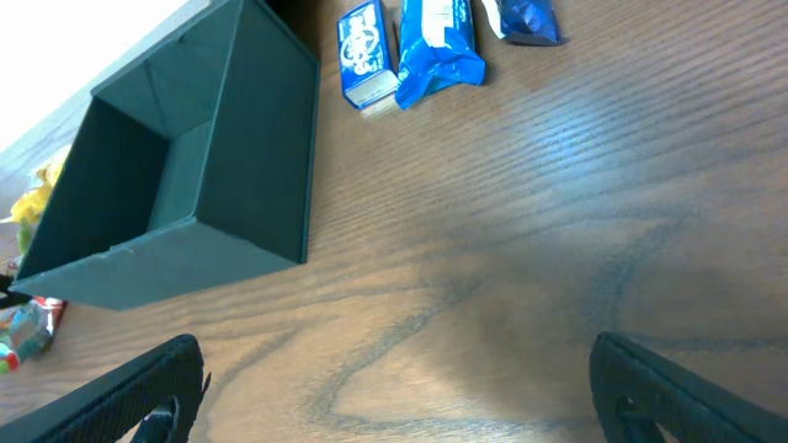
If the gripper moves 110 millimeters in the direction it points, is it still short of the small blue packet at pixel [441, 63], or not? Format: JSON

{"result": true}

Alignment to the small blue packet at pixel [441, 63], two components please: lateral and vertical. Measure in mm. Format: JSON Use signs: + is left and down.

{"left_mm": -28, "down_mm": -58}

